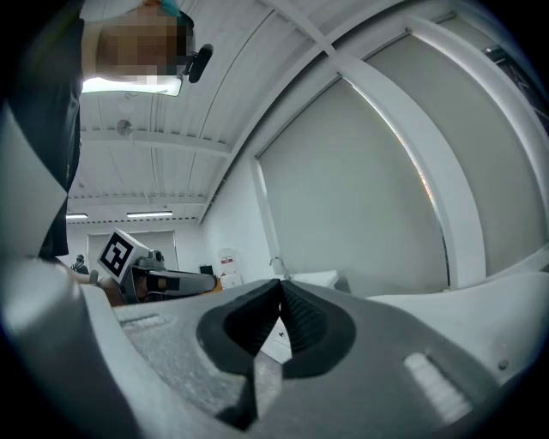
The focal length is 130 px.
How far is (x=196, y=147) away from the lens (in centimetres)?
167.5

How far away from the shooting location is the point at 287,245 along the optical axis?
1.549 meters

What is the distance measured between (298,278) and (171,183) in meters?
3.227

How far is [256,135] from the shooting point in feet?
5.821

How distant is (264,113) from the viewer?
159.9cm

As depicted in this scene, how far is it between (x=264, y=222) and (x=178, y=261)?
4140 millimetres

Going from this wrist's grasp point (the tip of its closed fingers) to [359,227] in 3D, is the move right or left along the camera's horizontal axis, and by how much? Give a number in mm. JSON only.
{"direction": "right", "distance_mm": 696}

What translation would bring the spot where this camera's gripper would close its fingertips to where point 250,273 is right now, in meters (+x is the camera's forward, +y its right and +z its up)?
(1.794, -0.399, -0.837)

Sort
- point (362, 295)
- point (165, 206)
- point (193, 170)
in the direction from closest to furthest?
point (362, 295) < point (193, 170) < point (165, 206)

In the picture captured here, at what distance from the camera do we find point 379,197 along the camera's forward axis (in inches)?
33.60

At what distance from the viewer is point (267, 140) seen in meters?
1.791

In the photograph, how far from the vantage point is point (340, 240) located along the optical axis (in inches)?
43.03

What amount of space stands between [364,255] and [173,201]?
4.033 meters

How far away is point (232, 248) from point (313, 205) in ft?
5.943

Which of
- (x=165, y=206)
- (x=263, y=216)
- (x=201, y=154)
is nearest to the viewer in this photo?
(x=263, y=216)

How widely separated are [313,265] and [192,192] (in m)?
3.328

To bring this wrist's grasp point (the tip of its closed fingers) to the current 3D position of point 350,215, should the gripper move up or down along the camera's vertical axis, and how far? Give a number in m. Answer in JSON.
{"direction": "up", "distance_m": 0.057}

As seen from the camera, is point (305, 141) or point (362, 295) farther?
point (305, 141)

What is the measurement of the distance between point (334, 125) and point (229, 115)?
1461 mm

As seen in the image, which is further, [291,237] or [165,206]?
[165,206]

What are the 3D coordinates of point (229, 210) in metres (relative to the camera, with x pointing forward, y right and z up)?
(2.461, -0.935, 0.110)

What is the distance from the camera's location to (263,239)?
164.1 cm

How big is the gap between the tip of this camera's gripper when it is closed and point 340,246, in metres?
1.159

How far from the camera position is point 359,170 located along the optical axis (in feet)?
3.136

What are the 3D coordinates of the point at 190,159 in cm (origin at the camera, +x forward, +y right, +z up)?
(207.3, -162.4, 106.1)

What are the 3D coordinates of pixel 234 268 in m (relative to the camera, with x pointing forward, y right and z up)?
(2.174, -0.761, -0.950)

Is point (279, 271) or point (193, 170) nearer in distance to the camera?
point (279, 271)
